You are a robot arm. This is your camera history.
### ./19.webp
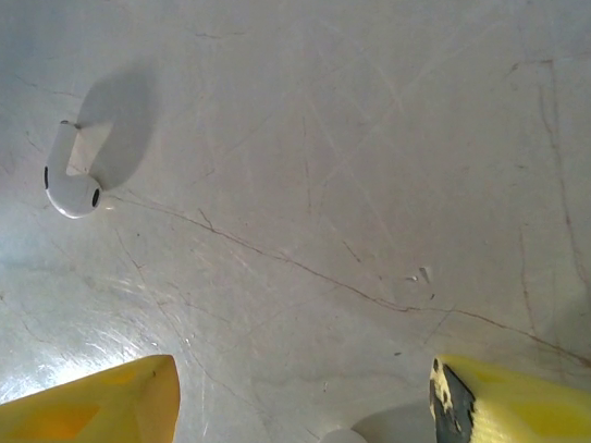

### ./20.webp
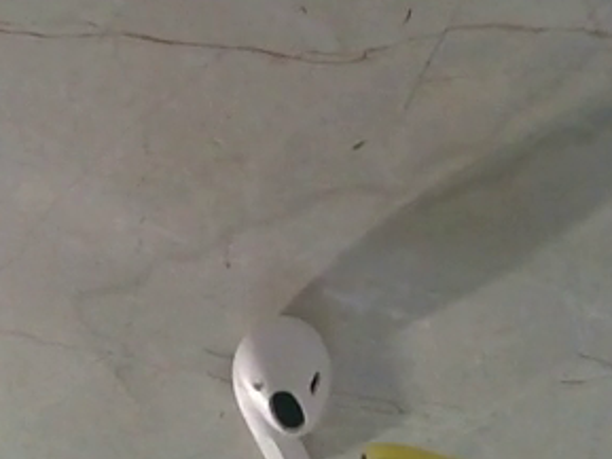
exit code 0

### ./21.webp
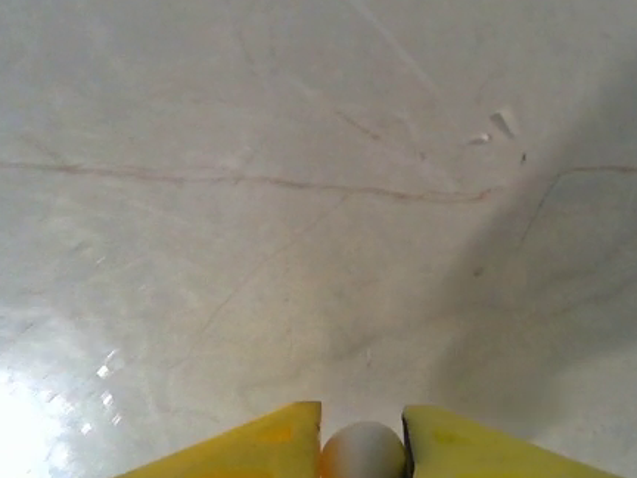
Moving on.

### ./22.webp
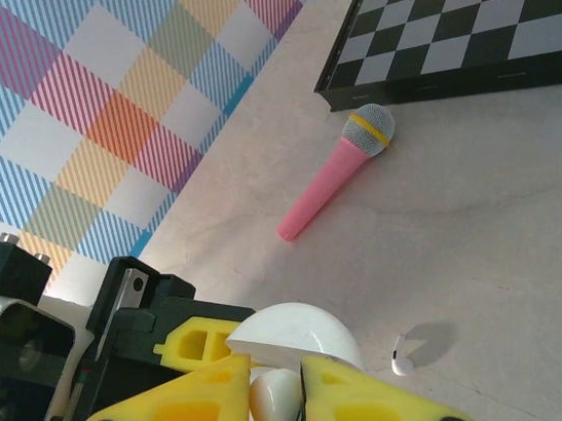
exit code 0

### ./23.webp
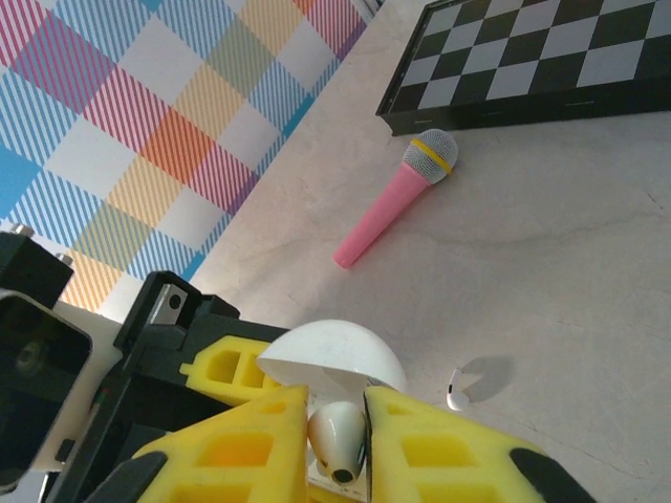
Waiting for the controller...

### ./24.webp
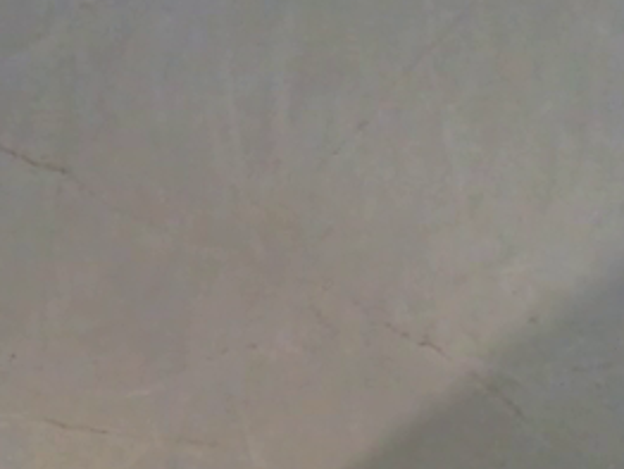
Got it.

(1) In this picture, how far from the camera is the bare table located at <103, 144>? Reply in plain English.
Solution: In this image, the depth of the bare table located at <103, 144> is roughly 9.3 centimetres.
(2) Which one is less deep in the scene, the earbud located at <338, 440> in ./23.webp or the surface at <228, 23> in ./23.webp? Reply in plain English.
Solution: From the camera's viewpoint, the closer of the earbud located at <338, 440> in ./23.webp and the surface at <228, 23> in ./23.webp is the earbud located at <338, 440> in ./23.webp.
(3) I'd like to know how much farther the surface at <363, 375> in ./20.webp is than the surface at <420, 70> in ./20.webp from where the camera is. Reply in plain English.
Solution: Measured from the camera, the surface at <363, 375> in ./20.webp sits behind the surface at <420, 70> in ./20.webp by 2.2 centimetres.
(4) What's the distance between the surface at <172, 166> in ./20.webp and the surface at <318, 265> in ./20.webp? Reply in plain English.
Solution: The vector from the surface at <172, 166> in ./20.webp to the surface at <318, 265> in ./20.webp has a length of 2.5 centimetres.
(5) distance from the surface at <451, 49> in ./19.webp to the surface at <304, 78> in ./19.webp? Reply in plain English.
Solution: Going straight from the surface at <451, 49> in ./19.webp to the surface at <304, 78> in ./19.webp covers 3.4 centimetres.
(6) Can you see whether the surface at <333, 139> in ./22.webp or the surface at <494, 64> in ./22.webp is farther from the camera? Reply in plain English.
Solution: Out of the surface at <333, 139> in ./22.webp and the surface at <494, 64> in ./22.webp, the one further from the camera is the surface at <333, 139> in ./22.webp.
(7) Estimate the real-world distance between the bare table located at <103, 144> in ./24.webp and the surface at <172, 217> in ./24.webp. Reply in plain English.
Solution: As the crow flies, the bare table located at <103, 144> in ./24.webp to the surface at <172, 217> in ./24.webp is 1.0 centimetres.
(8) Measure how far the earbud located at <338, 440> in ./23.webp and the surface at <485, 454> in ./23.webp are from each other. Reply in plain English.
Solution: As the crow flies, the earbud located at <338, 440> in ./23.webp to the surface at <485, 454> in ./23.webp is 3.3 centimetres.
